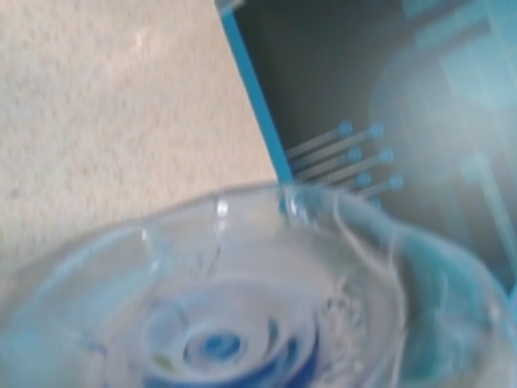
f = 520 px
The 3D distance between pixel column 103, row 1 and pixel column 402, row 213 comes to 0.43 meters.
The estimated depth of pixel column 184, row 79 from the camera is 0.57 meters.
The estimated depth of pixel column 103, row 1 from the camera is 0.49 meters.
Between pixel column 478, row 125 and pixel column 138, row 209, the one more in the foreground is pixel column 138, row 209.
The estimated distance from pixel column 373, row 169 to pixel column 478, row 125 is 0.14 meters.
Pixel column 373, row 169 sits 0.69 meters from the camera.
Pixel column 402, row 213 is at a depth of 0.67 meters.
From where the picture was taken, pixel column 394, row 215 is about 0.68 meters away.
